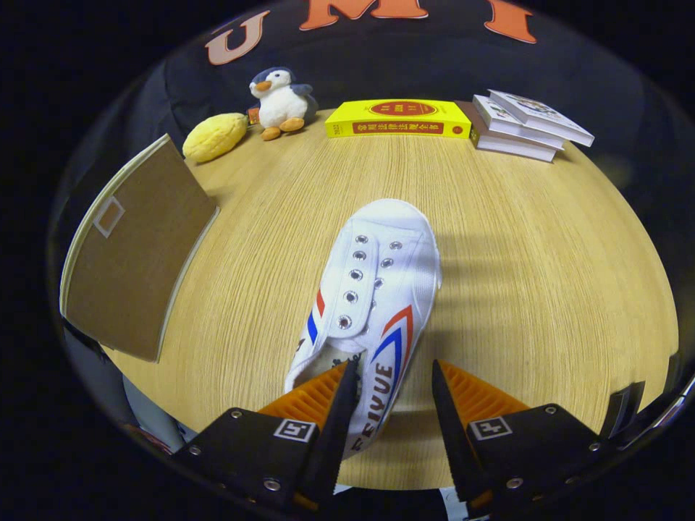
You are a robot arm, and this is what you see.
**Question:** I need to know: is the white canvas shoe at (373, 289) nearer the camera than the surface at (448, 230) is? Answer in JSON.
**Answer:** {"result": true}

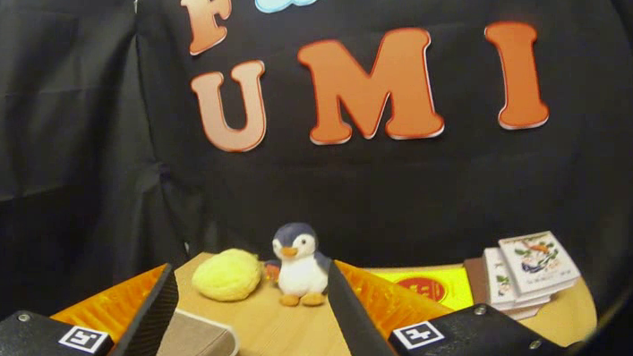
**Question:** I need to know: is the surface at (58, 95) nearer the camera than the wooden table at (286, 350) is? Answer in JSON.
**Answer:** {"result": false}

